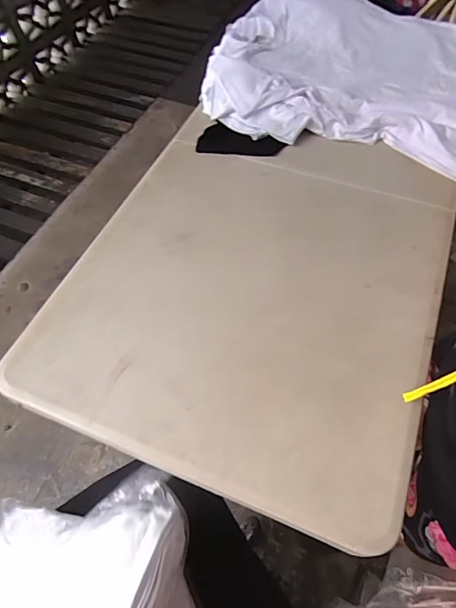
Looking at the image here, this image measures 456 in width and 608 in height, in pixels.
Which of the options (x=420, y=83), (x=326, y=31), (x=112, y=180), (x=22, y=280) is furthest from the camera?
(x=112, y=180)

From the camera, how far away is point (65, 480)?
122.5cm

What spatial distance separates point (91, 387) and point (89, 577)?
0.254 m

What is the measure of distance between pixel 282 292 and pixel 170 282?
19.2cm

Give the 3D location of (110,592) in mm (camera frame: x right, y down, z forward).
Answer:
(-150, 367, 470)

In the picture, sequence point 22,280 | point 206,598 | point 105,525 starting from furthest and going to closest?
point 22,280, point 206,598, point 105,525

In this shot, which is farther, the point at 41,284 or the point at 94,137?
the point at 94,137

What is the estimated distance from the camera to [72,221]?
1.826m

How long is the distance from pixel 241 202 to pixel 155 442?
1.584ft

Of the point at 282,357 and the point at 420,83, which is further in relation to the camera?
the point at 420,83

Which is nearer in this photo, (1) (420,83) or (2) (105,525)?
(2) (105,525)

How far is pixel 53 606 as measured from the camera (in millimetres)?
495

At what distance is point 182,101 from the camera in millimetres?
2616

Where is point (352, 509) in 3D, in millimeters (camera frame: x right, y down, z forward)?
(155, 256, 454)

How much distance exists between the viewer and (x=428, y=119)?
815 mm

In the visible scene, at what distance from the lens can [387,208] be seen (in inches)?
29.29

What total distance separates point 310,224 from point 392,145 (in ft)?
0.989

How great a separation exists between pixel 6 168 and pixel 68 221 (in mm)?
669

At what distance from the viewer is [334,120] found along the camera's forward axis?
841 millimetres

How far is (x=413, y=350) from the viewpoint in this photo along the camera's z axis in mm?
572

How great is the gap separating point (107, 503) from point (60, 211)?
5.261 feet

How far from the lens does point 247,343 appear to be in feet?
1.953

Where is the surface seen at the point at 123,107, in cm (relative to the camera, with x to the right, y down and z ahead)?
(-67.3, -126.6, 254.0)
